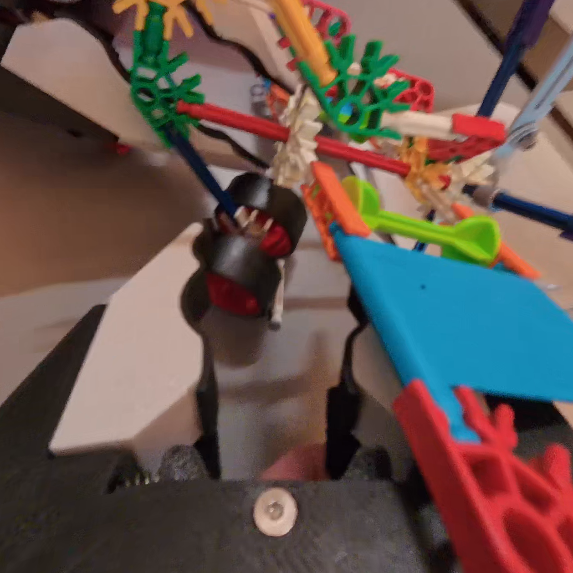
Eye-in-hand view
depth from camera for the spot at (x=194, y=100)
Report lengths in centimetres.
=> Depth: 12.1 centimetres.
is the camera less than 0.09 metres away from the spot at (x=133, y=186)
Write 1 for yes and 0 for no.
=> 0
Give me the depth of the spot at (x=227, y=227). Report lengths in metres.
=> About 0.158 metres.
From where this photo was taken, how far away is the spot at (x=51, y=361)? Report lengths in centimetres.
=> The spot at (x=51, y=361) sits about 7.6 centimetres away.
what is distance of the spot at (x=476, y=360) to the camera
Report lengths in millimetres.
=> Roughly 63 millimetres.
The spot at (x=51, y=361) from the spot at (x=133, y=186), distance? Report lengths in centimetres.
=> ~14.1 centimetres
